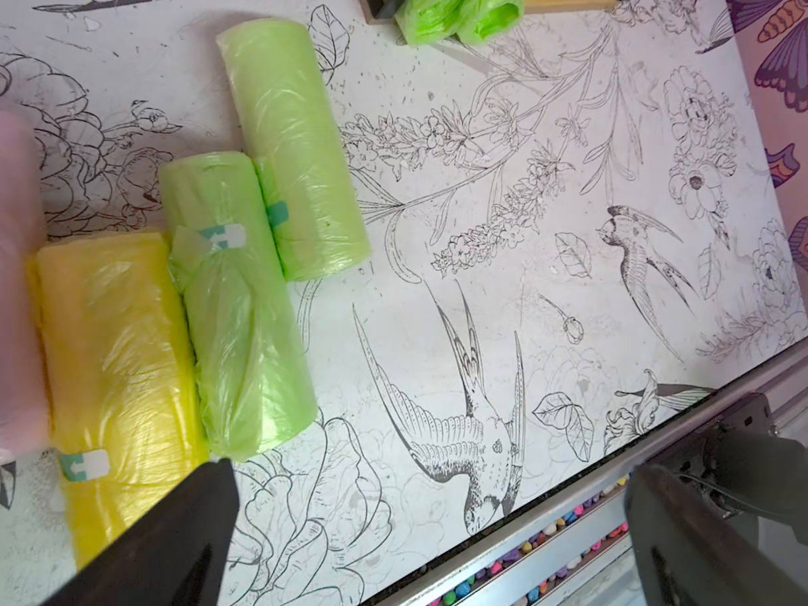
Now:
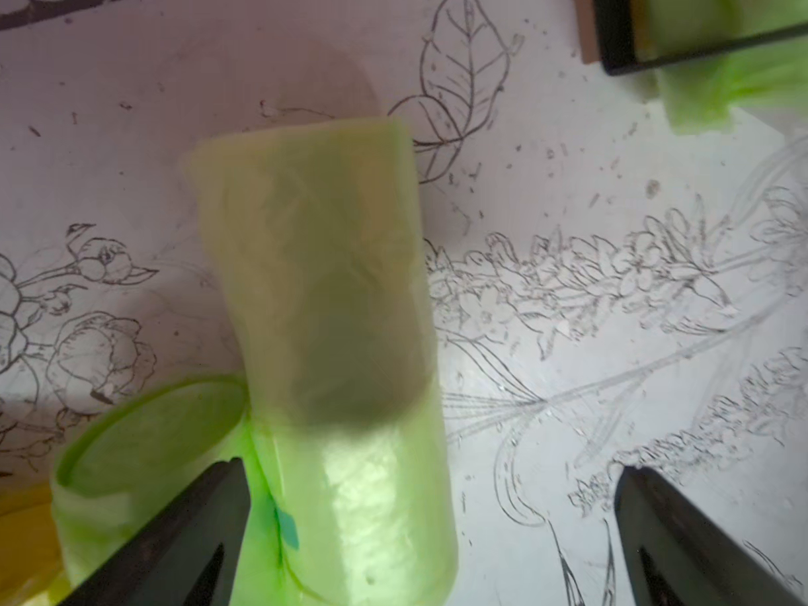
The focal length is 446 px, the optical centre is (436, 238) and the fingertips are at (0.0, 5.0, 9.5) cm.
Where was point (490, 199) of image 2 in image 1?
[353, 97]
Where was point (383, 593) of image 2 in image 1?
[335, 232]
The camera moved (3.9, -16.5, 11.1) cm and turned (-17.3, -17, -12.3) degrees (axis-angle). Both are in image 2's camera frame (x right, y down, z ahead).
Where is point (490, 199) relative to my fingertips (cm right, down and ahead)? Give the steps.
In image 1: (353, 97)
Lens distortion: small
With the camera's turn undone = (353, 97) rotated by (17.3, 17, 12.3) degrees = (537, -75)
Parallax in y = -75 − 199 = -274 px
Pixels from centre = -75 − 238 = -313 px
Depth = (focal length × move down − pixels from centre × move ahead) / parallax = (446 × (-16.5) − (-313) × 11.1) / (-274) = (-7359 − (-3474.3)) / (-274) = -3884.7 / (-274) = 14.2 cm
Right of the camera = (x − centre x) × depth / focal length = (490 − 436) × 14.2 / 446 = 1.7 cm
Down from the camera = (y − centre y) × depth / focal length = (199 − 238) × 14.2 / 446 = -1.2 cm
Offset = (right, down, depth) − fingertips = (1.7, -1.2, 14.2) − (0.0, 5.0, 9.5) = (1.7, -6.2, 4.7) cm
Would closing now pinch that exact spot? no
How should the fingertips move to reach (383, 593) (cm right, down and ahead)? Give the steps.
In image 1: (335, 232)
Lens distortion: small
With the camera's turn undone = (335, 232) rotated by (17.3, 17, 12.3) degrees = (486, 86)
Parallax in y = 86 − 593 = -507 px
Pixels from centre = 86 − 238 = -152 px
Depth = (focal length × move down − pixels from centre × move ahead) / parallax = (446 × (-16.5) − (-152) × 11.1) / (-507) = (-7359 − (-1687.2)) / (-507) = -5671.8 / (-507) = 11.2 cm
Right of the camera ≈ -1.3 cm
Down from the camera ≈ 8.4 cm
Offset = (right, down, depth) − fingertips = (-1.3, 8.4, 11.2) − (0.0, 5.0, 9.5) = (-1.3, 3.4, 1.7) cm
Would closing now pinch that exact spot? no
